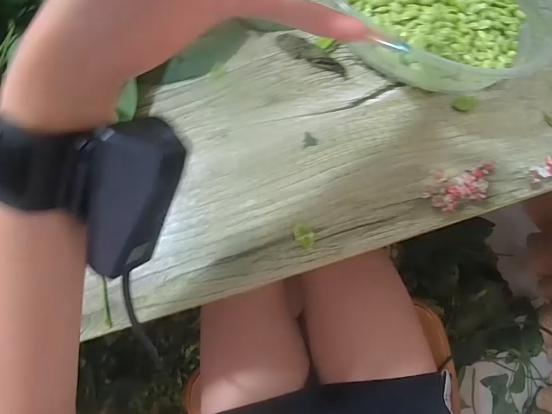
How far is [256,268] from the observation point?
30.2 cm

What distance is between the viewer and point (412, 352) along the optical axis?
0.461m

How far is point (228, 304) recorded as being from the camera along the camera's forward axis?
467 millimetres

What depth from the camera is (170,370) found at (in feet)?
2.966

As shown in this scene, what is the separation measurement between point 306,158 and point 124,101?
0.539 ft

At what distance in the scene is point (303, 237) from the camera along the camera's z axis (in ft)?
0.989

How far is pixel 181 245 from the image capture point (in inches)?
12.15

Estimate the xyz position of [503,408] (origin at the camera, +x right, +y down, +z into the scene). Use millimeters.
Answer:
(664, 561, 908)

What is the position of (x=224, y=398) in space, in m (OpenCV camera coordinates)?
(-0.067, 0.242, 0.465)

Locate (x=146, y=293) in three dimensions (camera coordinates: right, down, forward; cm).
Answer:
(-10.4, 6.7, 30.4)

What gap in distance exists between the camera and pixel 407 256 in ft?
3.433

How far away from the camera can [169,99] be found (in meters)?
0.340

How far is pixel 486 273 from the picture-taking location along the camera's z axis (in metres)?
0.996

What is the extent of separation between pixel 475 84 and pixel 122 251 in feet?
1.068
